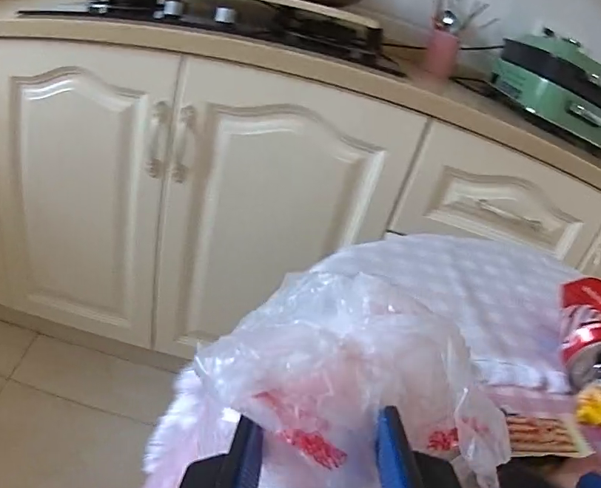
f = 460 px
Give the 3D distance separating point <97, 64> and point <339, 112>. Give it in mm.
423 mm
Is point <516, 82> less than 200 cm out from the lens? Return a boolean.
true
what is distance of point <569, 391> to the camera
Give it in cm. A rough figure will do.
27 cm
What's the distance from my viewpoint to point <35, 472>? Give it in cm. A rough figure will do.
74 cm
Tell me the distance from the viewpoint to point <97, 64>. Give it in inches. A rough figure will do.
27 in
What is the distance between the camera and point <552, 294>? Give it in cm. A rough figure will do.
39 cm
